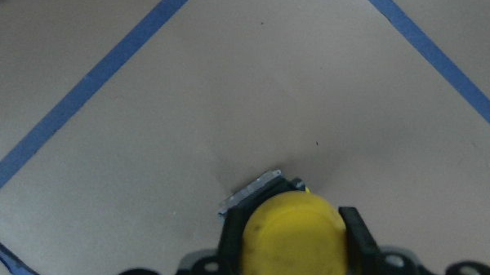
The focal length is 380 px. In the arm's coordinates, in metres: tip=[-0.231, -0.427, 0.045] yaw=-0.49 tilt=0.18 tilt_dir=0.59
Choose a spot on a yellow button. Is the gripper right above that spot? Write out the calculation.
Yellow button: at (295, 234)
Where the gripper would land: (290, 232)
Gap right in the image ≈ -0.002 m
Gap up in the image ≈ 0.008 m
Image right, in the arm's axes = (cos(yaw), sin(yaw)) = (cos(-0.49), sin(-0.49)) = (0.882, -0.471)
Image up, in the arm's axes = (-sin(yaw), cos(yaw)) = (0.471, 0.882)
Move = gap right * image right + gap up * image up = -0.002 * (0.882, -0.471) + 0.008 * (0.471, 0.882) = (0.002, 0.008) m
New position = tip + move = (-0.231, -0.427) + (0.002, 0.008) = (-0.229, -0.419) m
Length of the move = sqrt(0.002^2 + 0.008^2) = 0.008 m
Lined up (within 0.02 m)? 0.008 < 0.02, so yes
